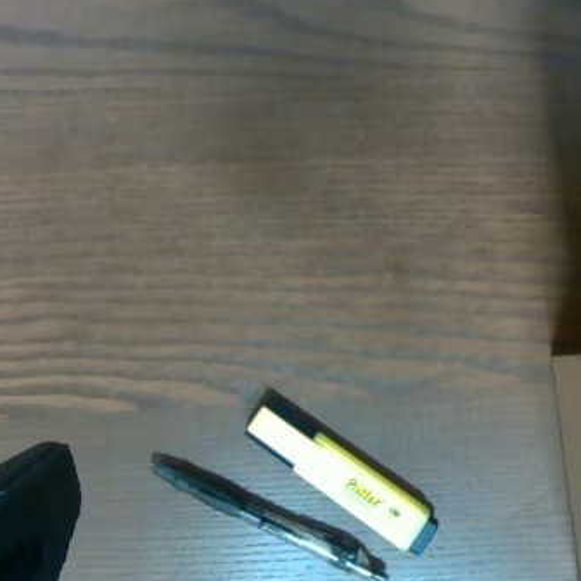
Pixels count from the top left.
<question>The yellow highlighter — how long is it? Tell me briefly.</question>
<answer>Maybe 0.116 meters.</answer>
<question>How wide do my fingers need to spread to hold the yellow highlighter? Answer in a sentence.</question>
<answer>It measures about 0.026 meters.</answer>
<question>Report the depth value at the yellow highlighter. Tell me briefly.</question>
<answer>Around 0.304 meters.</answer>
<question>Straight-line distance, the yellow highlighter near (282, 429) to the black pen near (320, 538)? Tell me briefly.</question>
<answer>0.065 meters or so.</answer>
